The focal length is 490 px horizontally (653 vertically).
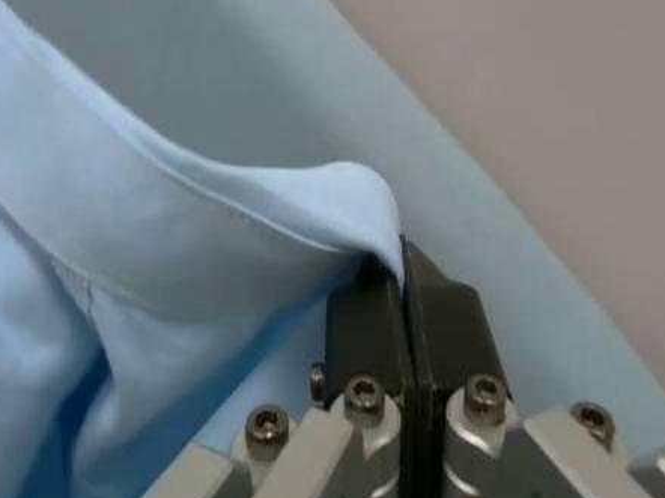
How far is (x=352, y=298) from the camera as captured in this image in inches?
4.59

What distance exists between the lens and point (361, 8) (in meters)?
0.500

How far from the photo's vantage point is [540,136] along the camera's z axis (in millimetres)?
458

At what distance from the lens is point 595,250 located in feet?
1.530

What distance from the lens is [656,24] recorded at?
1.294 feet

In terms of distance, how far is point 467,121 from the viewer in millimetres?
486

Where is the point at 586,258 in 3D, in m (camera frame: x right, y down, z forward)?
(0.250, 0.007, 0.472)

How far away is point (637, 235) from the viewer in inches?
17.53

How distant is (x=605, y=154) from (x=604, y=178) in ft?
0.056

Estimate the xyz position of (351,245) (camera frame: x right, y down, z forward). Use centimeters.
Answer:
(0.5, 0.0, 12.3)

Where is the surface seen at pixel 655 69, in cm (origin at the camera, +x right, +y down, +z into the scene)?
(27.1, -11.2, 40.3)

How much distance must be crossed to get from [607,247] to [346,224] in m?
0.426

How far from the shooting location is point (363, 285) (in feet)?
0.393

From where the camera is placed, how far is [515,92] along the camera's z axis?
458 millimetres
